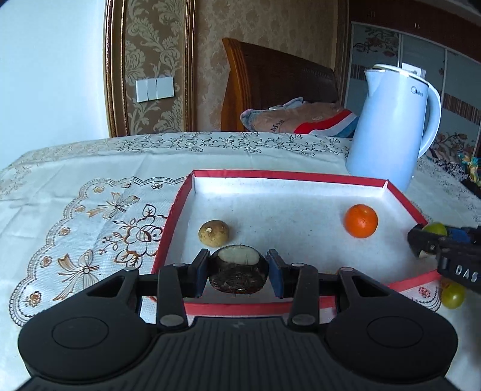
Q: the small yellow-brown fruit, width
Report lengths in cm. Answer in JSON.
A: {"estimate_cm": 3.0}
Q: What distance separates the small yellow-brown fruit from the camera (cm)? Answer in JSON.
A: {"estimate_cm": 21.5}
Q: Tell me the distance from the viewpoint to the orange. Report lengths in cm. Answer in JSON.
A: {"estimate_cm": 23.2}
